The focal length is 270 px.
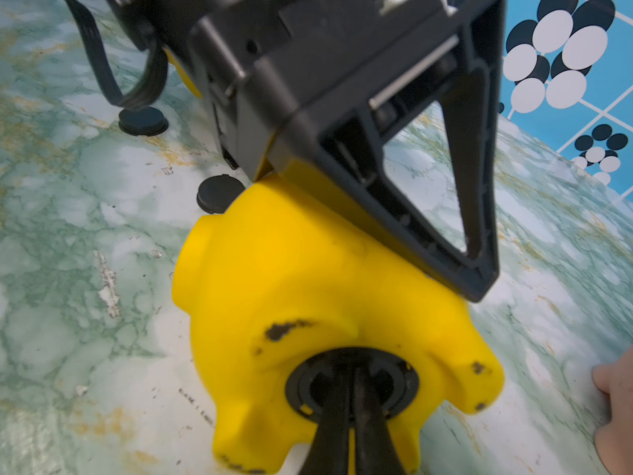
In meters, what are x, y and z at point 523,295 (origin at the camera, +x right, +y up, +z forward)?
(0.186, -0.048, 0.221)

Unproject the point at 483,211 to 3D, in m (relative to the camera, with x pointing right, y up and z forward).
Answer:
(0.058, 0.008, 0.086)

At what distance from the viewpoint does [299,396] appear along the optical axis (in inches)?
3.41

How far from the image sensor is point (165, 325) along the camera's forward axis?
155 mm

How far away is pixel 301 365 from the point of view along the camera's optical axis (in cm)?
8.1

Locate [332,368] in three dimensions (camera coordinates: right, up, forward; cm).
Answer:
(0.6, -3.8, 8.3)

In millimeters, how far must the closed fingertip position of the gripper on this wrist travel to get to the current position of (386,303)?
39

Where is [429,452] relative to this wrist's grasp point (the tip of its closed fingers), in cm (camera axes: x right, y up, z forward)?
(5.0, -5.9, 4.4)

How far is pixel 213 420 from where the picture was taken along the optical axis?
0.435ft

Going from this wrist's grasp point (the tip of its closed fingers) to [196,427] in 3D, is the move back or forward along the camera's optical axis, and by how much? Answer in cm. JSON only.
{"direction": "forward", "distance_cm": 3.5}

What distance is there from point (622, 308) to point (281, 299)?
0.362 metres

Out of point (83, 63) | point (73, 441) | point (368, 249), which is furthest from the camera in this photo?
point (83, 63)

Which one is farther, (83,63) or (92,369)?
(83,63)

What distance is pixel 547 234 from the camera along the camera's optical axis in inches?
11.31

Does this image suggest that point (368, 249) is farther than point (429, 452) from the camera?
No

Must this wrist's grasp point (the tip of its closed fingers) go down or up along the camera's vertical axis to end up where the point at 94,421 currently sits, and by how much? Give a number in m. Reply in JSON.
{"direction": "down", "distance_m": 0.025}

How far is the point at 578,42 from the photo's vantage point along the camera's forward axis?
0.382 metres

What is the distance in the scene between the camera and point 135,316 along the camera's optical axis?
155 millimetres

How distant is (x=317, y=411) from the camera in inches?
3.08

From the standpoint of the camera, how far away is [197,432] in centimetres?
12.9

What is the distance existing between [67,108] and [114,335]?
20.5 cm

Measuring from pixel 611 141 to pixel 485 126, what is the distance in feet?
1.813

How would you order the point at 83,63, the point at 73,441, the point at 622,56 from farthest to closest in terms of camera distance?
the point at 622,56, the point at 83,63, the point at 73,441

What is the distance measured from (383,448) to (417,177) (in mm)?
280

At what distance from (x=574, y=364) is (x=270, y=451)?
0.237 metres

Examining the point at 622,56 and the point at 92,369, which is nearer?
the point at 92,369
